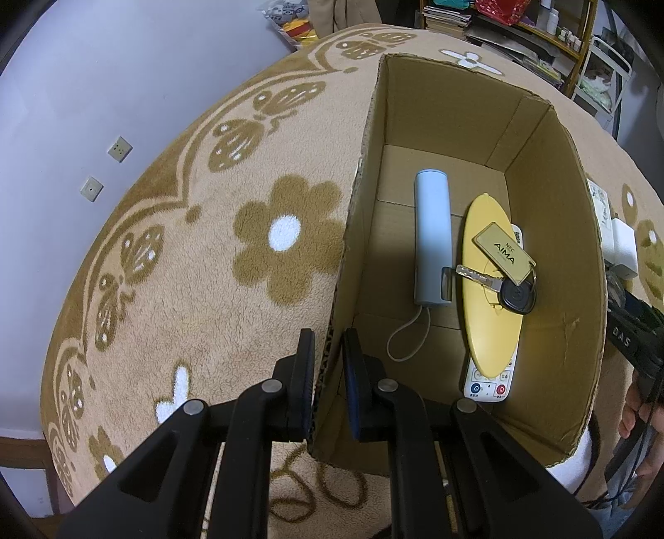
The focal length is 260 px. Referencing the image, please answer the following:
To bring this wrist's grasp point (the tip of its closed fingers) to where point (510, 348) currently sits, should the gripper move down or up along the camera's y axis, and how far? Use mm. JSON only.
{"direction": "down", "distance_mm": 22}

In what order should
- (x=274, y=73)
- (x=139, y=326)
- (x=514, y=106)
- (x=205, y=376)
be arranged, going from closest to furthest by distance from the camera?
(x=514, y=106) → (x=205, y=376) → (x=139, y=326) → (x=274, y=73)

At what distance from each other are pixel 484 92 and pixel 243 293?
260mm

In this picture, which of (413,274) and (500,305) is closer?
(500,305)

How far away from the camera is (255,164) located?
10.28 inches

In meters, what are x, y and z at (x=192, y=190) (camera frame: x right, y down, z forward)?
(-0.167, -0.099, 0.273)

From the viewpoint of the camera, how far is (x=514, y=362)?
0.492 feet

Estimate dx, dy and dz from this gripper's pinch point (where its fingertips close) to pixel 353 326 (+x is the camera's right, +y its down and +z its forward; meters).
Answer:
(0.019, 0.006, 0.058)

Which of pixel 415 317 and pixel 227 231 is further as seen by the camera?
pixel 227 231

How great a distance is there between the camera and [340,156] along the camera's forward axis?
24.1 centimetres

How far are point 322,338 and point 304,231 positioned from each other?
0.305ft

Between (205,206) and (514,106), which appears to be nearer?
(514,106)

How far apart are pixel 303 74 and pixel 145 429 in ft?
1.741

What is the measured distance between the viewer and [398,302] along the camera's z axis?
7.42 inches

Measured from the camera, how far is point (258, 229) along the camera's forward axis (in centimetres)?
23.1

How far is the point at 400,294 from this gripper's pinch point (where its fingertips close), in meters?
0.083

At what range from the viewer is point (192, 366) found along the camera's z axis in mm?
202

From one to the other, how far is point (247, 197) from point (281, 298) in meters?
0.115

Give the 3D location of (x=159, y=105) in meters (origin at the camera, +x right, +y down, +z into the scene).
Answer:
(-0.684, -0.672, 0.705)

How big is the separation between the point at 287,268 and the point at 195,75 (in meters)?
1.084

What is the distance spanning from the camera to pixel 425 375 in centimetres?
17.0

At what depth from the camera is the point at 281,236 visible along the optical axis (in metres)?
0.224

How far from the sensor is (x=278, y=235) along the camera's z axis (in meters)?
0.225

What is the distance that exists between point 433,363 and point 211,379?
186mm

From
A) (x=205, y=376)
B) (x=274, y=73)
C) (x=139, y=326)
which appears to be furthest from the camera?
(x=274, y=73)

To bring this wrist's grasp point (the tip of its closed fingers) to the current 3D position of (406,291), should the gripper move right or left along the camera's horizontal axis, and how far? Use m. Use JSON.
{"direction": "right", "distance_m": 0.059}

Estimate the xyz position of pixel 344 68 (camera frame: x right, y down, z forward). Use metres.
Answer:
(0.024, -0.312, 0.303)
